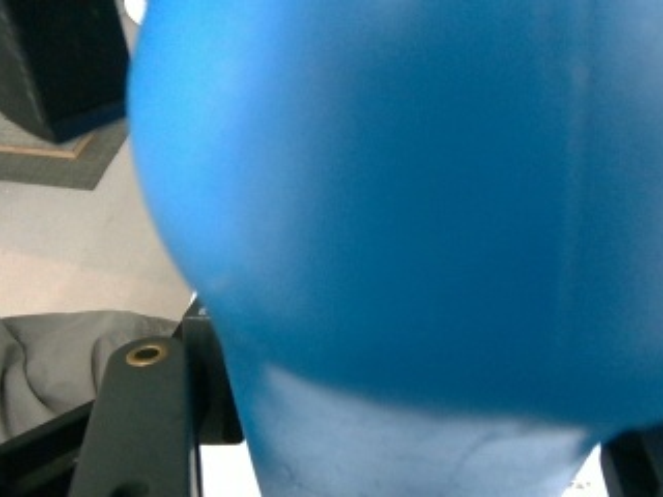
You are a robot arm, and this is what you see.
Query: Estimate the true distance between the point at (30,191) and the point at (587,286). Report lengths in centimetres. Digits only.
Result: 154.8
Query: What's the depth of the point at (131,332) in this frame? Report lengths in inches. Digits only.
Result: 14.7
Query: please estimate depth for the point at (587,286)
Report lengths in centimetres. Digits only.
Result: 4.8
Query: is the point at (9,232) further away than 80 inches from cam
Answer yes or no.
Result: No
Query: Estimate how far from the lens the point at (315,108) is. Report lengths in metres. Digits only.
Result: 0.045
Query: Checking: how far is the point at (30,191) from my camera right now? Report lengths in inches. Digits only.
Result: 51.2
